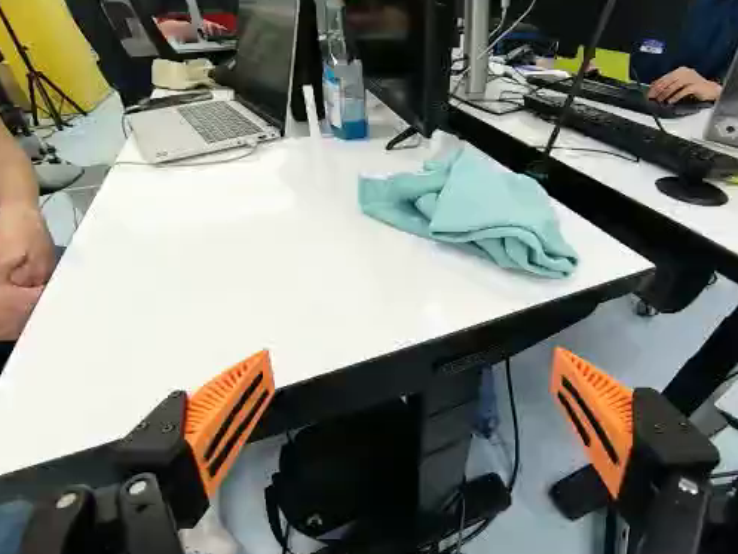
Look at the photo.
Operator: So which is further, the monitor at pixel (391, 15) or the laptop at pixel (221, 103)?
Robot: The laptop
Operator: So which is further, the spray bottle at pixel (340, 61) or the green towel at pixel (471, 213)?
Robot: The spray bottle
Operator: So which is further, the spot at pixel (538, 382) or the white table at pixel (247, 282)?
Robot: The spot at pixel (538, 382)
Operator: So which is further, the spot at pixel (576, 15) or the spot at pixel (293, 407)?
Robot: The spot at pixel (576, 15)
